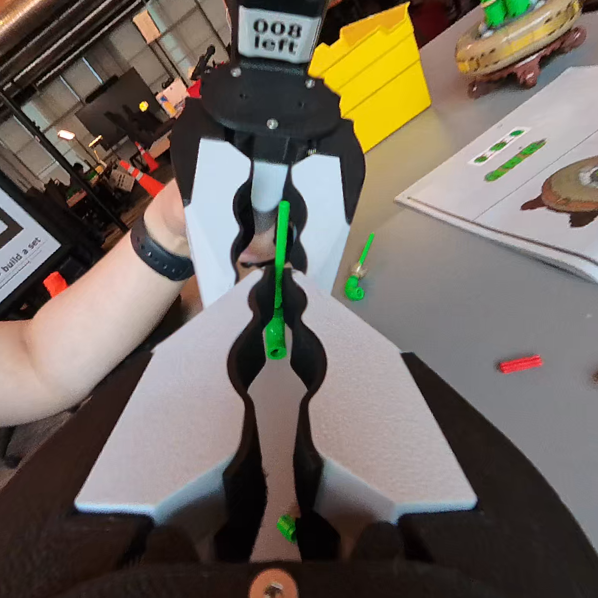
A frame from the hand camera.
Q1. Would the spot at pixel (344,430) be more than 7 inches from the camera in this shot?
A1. No

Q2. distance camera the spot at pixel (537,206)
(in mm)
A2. Roughly 253 millimetres from the viewpoint.

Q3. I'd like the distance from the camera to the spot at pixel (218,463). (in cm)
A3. I'd say 6.9 centimetres.

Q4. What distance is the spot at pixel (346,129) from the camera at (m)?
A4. Approximately 0.220 metres.

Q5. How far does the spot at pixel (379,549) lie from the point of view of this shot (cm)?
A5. Roughly 5.8 centimetres.

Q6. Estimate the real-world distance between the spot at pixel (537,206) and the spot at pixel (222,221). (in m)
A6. approx 0.190 metres

